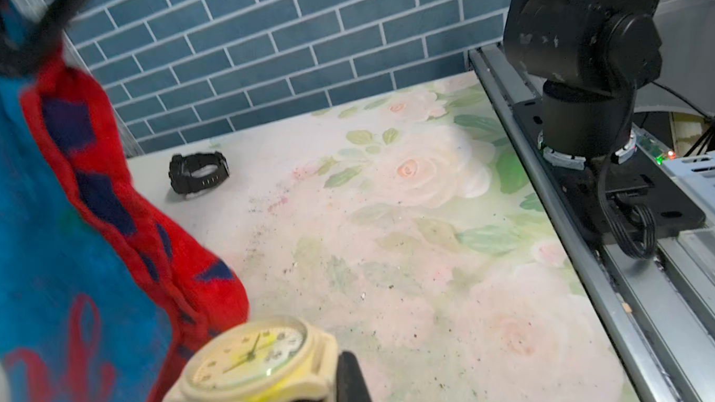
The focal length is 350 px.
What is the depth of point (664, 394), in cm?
17.8
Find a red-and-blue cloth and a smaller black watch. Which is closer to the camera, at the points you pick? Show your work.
Red-and-blue cloth: at (105, 294), depth ~ 17.7 cm
Smaller black watch: at (185, 165), depth ~ 52.1 cm
Depths: 17.7 < 52.1
Closer to the camera: red-and-blue cloth
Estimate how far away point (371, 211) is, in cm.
35.1
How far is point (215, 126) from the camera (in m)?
0.73
